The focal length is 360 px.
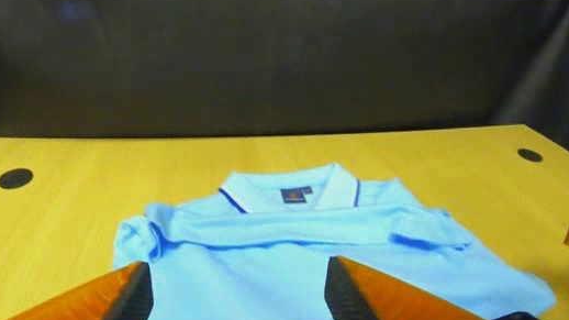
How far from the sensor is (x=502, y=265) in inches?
10.81

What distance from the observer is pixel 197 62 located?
0.46 meters

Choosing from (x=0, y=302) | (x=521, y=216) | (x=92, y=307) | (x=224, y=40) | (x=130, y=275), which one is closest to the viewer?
(x=92, y=307)

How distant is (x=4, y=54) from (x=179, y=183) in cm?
34.1

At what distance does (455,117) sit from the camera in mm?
612

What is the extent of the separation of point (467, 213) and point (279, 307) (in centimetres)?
25.8

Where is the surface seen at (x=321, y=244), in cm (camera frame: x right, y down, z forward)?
(3.7, 9.4, 33.3)

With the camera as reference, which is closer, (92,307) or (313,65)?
(92,307)

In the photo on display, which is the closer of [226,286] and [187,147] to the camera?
[226,286]

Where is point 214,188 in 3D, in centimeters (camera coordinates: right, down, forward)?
(-8.4, 4.1, 42.2)

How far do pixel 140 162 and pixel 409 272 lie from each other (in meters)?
0.37

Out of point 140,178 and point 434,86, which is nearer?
point 140,178

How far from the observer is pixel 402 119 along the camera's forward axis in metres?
0.60

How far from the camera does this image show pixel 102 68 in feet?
1.40

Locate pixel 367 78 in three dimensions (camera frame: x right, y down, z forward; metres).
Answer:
(0.134, -0.143, 0.534)

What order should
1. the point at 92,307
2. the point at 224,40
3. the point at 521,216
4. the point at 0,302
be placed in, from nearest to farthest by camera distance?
the point at 92,307 → the point at 0,302 → the point at 521,216 → the point at 224,40

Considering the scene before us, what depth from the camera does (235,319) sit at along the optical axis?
0.789 feet

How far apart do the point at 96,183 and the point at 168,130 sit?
0.15m

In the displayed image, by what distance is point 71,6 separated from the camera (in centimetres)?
36.3

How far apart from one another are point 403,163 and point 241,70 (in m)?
0.28

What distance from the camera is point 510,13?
0.52m

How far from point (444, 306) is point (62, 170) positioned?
0.47 meters

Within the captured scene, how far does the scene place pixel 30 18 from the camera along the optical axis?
0.35 metres
